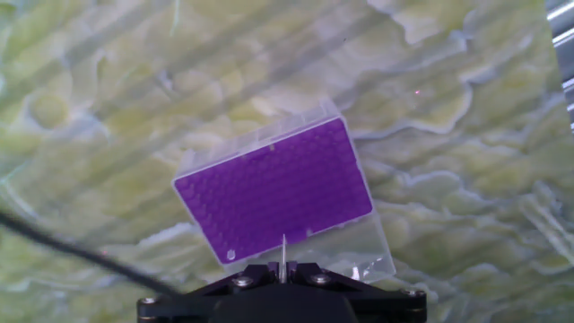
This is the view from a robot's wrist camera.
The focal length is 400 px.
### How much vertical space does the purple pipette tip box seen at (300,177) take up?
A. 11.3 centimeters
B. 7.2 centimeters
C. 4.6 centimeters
C

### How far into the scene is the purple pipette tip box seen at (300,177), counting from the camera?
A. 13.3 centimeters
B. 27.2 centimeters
B

